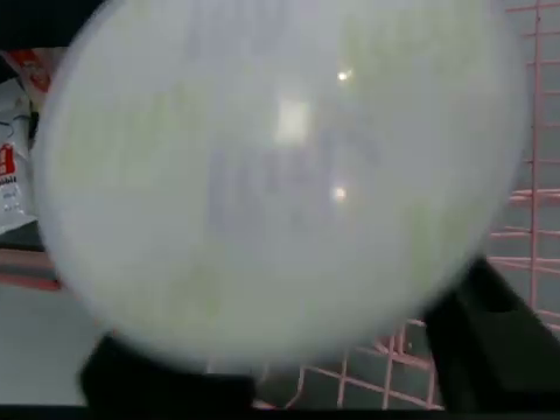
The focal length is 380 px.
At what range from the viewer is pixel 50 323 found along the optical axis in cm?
112.9

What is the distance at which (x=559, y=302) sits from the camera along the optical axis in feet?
2.164

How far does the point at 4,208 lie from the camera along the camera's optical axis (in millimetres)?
551

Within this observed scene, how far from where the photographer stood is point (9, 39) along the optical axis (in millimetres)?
558

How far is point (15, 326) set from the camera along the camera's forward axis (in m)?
1.193

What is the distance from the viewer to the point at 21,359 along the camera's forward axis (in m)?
1.151

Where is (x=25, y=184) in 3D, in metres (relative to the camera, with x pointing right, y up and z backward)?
(-0.351, 0.034, -0.538)

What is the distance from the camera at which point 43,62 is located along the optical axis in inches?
12.17

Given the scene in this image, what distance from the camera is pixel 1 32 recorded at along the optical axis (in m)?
0.546

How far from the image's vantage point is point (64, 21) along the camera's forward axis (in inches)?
19.79

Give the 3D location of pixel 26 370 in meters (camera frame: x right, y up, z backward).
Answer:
(-0.737, -0.466, -1.135)
